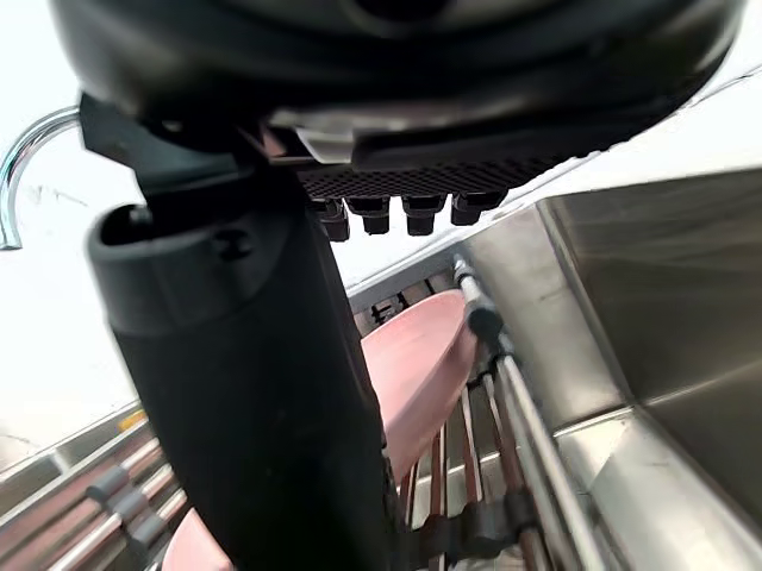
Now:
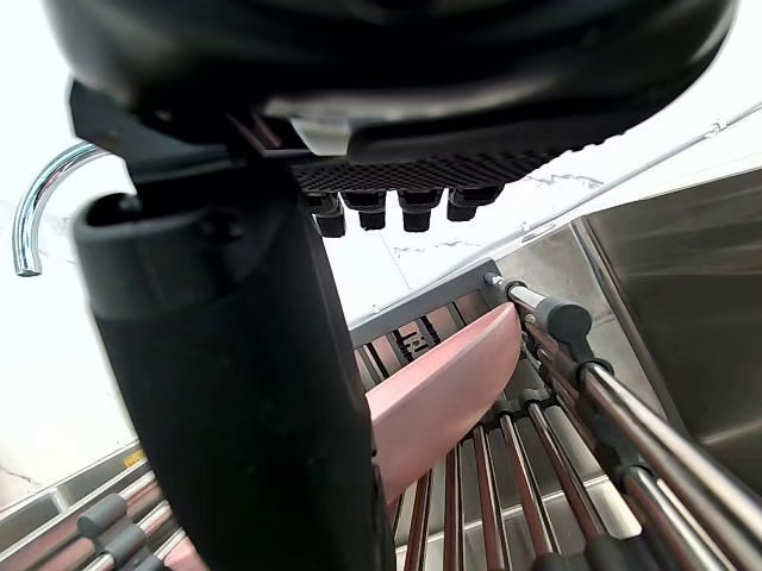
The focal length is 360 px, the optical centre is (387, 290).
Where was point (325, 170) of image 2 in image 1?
on the gripper
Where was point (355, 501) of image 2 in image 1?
on the gripper
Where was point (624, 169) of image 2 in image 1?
hidden
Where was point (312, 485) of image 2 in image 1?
on the gripper
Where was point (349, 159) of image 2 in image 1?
on the gripper
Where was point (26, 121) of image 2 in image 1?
out of view
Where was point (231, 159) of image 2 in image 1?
on the gripper
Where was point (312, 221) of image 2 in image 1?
on the gripper
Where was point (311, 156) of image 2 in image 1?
on the gripper
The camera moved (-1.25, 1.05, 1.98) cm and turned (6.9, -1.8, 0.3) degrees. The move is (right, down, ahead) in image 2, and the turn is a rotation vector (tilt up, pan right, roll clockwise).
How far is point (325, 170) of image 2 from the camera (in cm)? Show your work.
Same point in image 1: it moves with the camera, so can't triangulate
Depth by eye ≈ 6.9 cm
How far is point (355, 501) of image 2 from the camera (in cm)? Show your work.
Same point in image 1: it moves with the camera, so can't triangulate
Depth by eye ≈ 6.5 cm
